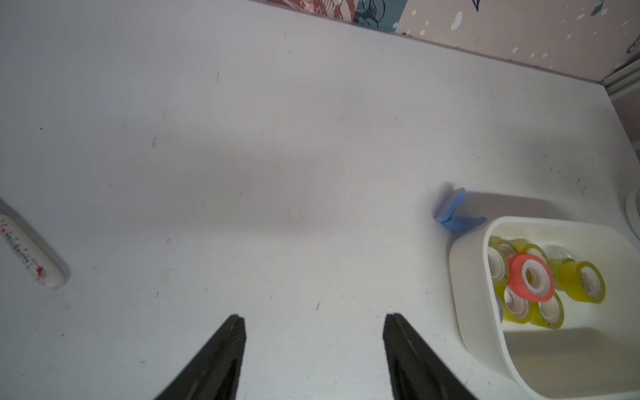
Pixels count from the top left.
What is the forward (approach-axis) distance from the jaw tips to the storage box seen at (471, 294)?
About 4.3 inches.
What distance separates the blue clip seen at (460, 224) from the camera?
About 11.4 inches.
sideways offset the blue clip seen at (460, 224) vs gripper
Right by 7.3 inches.
how much left or right till im lined up with the storage box seen at (471, 294)
Right by 6.6 inches.
